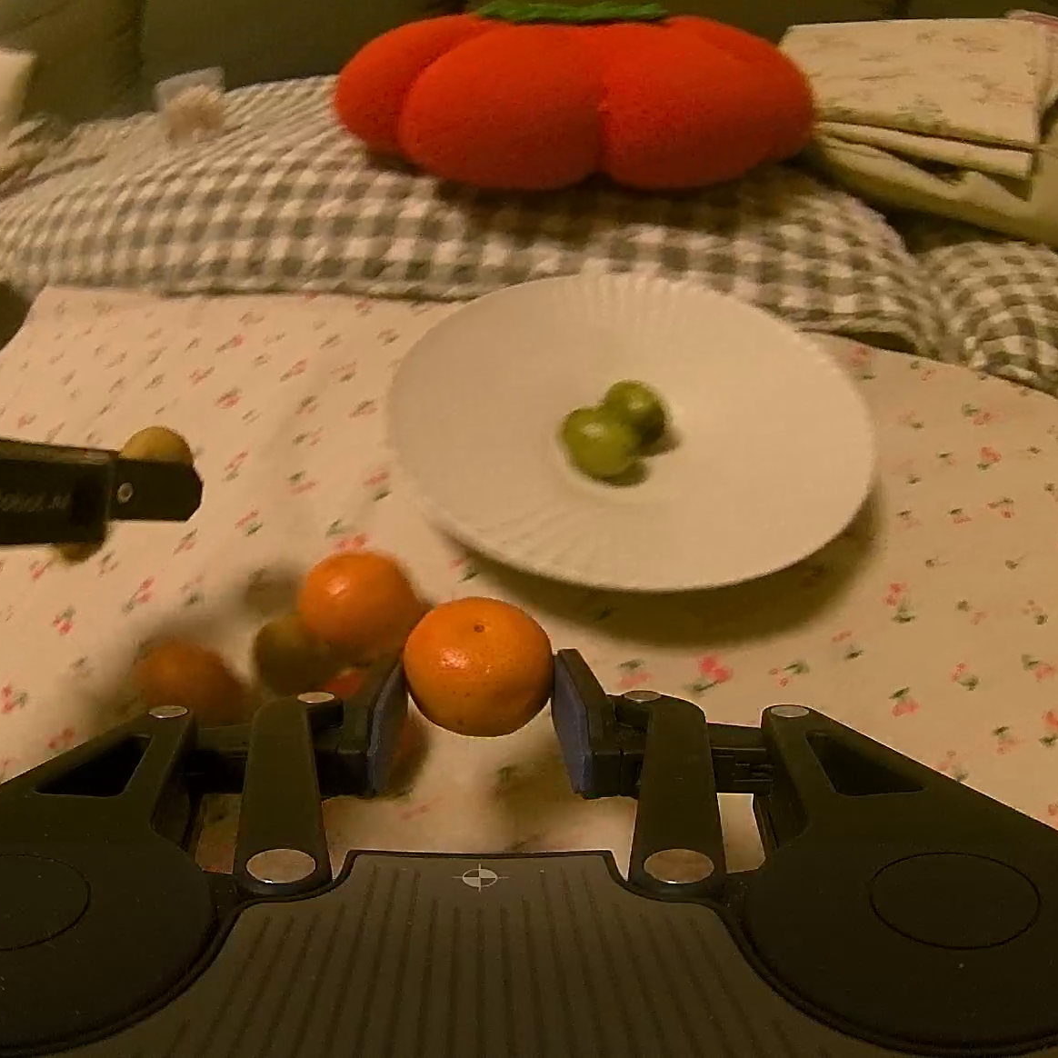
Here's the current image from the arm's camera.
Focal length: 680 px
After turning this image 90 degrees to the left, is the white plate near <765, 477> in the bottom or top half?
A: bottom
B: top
B
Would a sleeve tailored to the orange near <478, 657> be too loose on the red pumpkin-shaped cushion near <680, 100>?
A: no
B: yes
A
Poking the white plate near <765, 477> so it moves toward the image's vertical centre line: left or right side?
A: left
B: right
B
